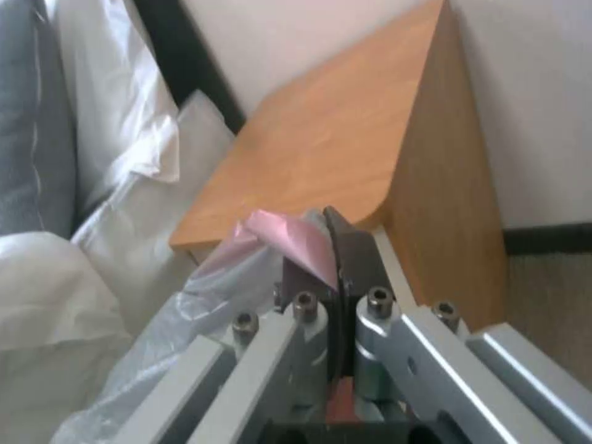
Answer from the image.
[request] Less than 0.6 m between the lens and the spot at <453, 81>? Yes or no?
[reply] yes
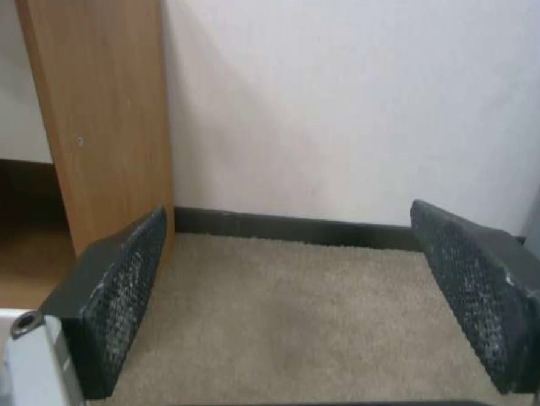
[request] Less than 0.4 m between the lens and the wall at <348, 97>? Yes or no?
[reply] no
